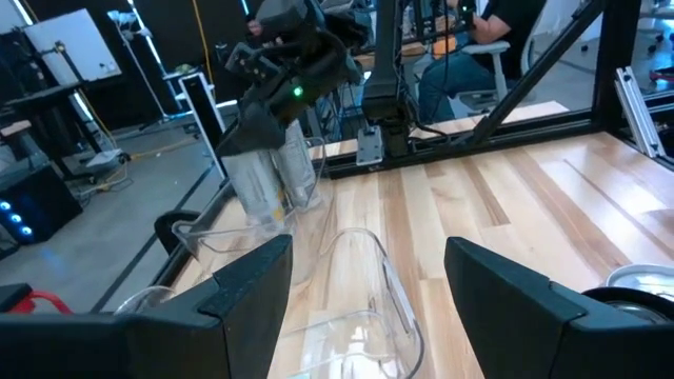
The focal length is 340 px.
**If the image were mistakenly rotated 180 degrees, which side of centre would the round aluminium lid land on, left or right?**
left

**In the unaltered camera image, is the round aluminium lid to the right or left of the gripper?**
right

